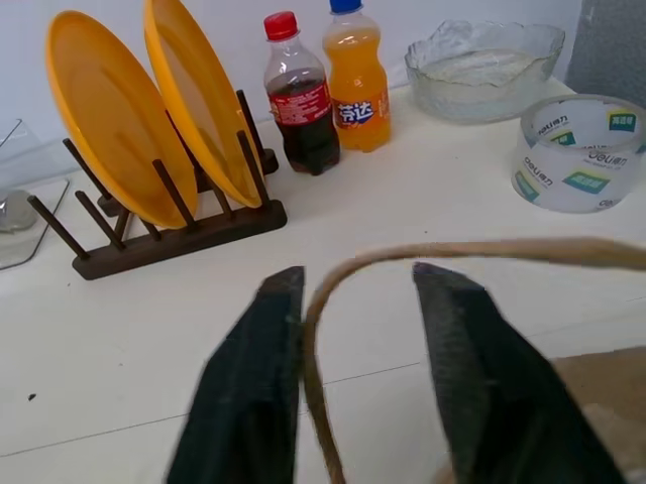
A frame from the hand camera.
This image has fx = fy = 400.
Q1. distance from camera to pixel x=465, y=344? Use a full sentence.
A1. The camera is separated from pixel x=465, y=344 by 7.0 cm.

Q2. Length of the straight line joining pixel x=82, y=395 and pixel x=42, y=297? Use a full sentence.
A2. The distance separating pixel x=82, y=395 and pixel x=42, y=297 is roughly 13.9 cm.

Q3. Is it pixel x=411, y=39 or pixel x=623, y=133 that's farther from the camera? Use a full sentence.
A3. Out of pixel x=411, y=39 and pixel x=623, y=133, the one further from the camera is pixel x=411, y=39.

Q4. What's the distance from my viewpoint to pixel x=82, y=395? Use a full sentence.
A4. From the look of it, pixel x=82, y=395 is 29.4 cm from the camera.

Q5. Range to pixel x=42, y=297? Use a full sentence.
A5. Pixel x=42, y=297 sits 38.1 cm from the camera.

